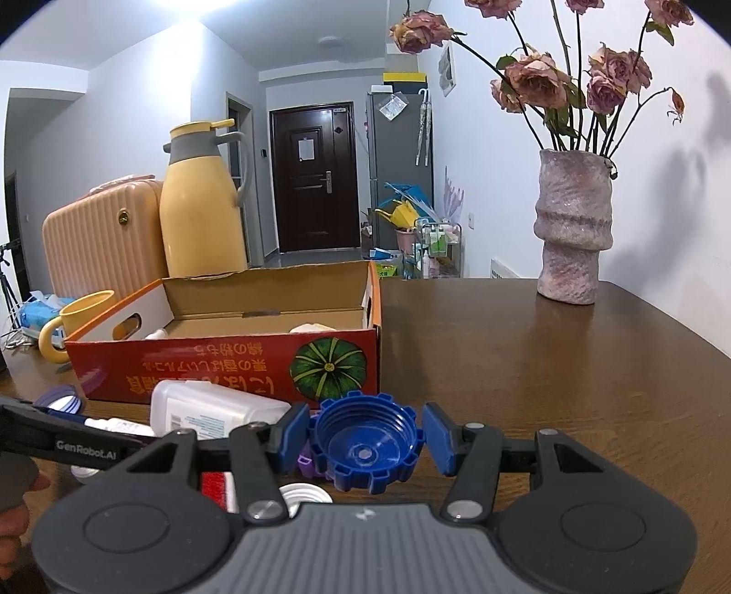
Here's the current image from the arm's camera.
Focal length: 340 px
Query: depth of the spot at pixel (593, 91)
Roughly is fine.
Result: Approx. 28 cm
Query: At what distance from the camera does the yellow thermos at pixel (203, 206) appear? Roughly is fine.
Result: Approx. 45 cm
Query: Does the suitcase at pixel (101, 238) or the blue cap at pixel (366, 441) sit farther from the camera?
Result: The suitcase
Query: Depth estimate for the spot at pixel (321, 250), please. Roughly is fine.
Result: Approx. 468 cm
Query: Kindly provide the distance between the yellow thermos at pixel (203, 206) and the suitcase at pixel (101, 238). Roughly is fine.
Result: Approx. 22 cm
